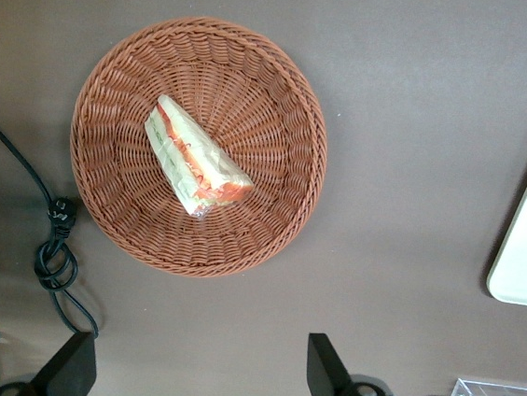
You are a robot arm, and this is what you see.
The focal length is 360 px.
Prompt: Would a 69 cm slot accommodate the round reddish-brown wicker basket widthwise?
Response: Yep

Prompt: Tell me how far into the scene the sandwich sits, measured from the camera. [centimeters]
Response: 36.0 cm

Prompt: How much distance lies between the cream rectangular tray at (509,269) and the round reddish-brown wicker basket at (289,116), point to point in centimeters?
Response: 37.3 cm

